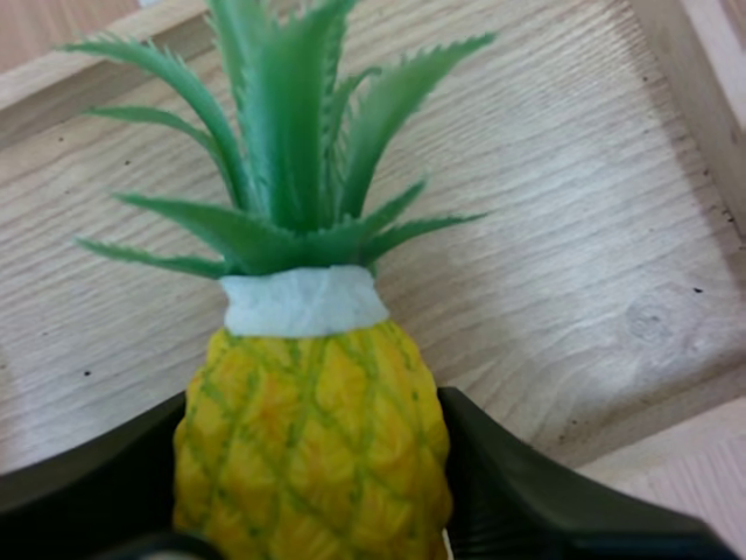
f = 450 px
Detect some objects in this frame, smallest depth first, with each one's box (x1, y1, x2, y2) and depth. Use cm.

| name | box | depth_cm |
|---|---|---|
| wooden tray | [631, 0, 746, 236] | 11.1 |
| wooden tray | [0, 0, 746, 547] | 12.5 |

